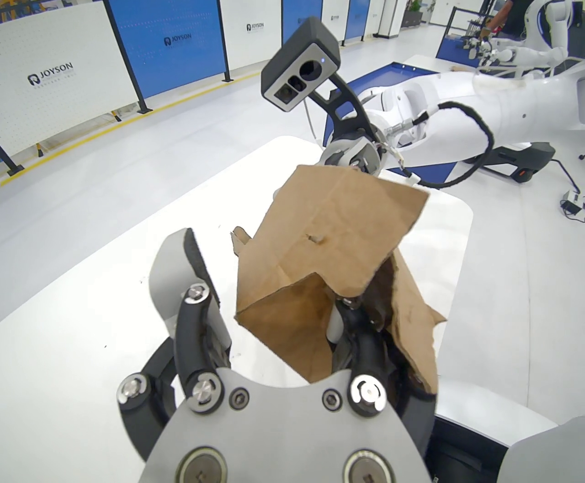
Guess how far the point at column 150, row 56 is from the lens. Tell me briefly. 2.31 metres.
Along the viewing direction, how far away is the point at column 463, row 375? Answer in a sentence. The point at column 463, row 375 sits about 0.93 metres away.
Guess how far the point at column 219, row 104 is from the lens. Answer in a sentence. That's 2.67 metres.
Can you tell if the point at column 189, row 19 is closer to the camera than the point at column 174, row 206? No
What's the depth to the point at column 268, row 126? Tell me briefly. Depth: 2.28 metres.
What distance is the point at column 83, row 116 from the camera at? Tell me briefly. Roughly 2.08 metres.
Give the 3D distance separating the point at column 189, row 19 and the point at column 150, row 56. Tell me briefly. roughly 0.69 metres
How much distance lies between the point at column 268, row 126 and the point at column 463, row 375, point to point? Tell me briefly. Around 2.49 metres.
